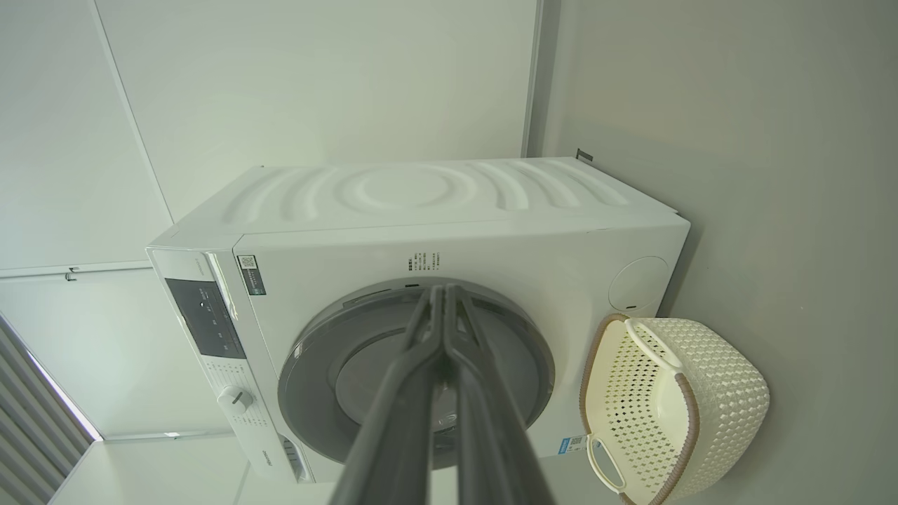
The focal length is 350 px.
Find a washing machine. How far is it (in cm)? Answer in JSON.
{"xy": [297, 264], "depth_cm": 46.1}
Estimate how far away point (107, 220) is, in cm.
102.2
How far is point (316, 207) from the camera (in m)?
0.54
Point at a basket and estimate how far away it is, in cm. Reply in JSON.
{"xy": [703, 421], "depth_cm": 39.6}
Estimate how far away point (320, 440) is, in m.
0.62
